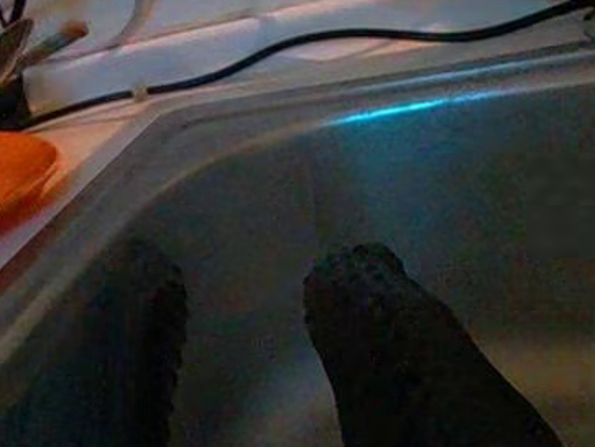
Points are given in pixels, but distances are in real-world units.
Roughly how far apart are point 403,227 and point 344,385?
27.4cm

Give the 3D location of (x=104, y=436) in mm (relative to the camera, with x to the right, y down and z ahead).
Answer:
(-19, 21, 61)

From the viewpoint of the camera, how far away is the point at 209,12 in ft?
1.395

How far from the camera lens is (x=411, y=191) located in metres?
0.347

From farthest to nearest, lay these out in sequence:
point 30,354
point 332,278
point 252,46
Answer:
1. point 252,46
2. point 30,354
3. point 332,278

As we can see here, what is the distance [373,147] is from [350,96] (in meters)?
0.034

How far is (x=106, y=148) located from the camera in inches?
14.89

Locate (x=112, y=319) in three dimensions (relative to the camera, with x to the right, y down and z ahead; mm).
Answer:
(-23, 12, 78)

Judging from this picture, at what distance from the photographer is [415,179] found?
0.344 metres

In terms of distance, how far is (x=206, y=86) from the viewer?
0.434 metres

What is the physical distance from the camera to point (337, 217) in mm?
352

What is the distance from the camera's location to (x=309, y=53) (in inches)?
16.44

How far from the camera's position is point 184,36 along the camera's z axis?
433 millimetres

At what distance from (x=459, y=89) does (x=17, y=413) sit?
0.990 ft

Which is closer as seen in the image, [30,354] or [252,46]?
[30,354]

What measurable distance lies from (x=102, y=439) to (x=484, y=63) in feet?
1.063

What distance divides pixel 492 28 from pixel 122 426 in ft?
1.186

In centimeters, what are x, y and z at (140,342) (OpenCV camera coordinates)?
(-1.8, 1.4, 7.5)

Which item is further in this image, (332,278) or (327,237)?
(327,237)

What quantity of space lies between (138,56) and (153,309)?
1.284 ft

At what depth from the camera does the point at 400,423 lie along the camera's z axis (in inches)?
2.76

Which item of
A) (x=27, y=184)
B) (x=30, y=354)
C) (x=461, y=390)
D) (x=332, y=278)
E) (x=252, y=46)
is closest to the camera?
(x=461, y=390)

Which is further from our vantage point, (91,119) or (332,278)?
(91,119)
